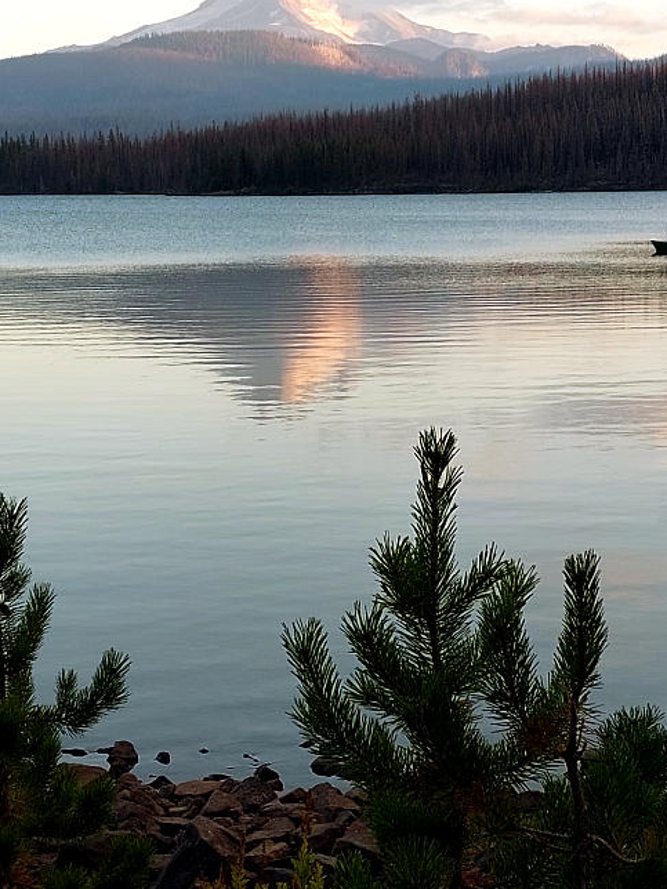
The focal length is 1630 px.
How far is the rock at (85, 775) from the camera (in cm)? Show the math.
Opposite edges: (65, 772), (108, 775)
Real size ≈ 28.1 cm
Apparent size = √((108 - 65)² + (775 - 772)²) = 43 px
Depth = focal length × real size / apparent size = 1630 × 28.1 / 43 = 1065.2 cm
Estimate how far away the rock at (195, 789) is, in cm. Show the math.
Opposite edges: (174, 788), (219, 788)
Real size ≈ 28.3 cm
Apparent size = 219 - 174 = 45 px
Depth = focal length × real size / apparent size = 1630 × 28.3 / 45 = 1025.1 cm
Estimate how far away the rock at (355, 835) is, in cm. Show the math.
Opposite edges: (336, 841), (376, 841)
Real size ≈ 22.2 cm
Apparent size = 376 - 336 = 40 px
Depth = focal length × real size / apparent size = 1630 × 22.2 / 40 = 904.6 cm
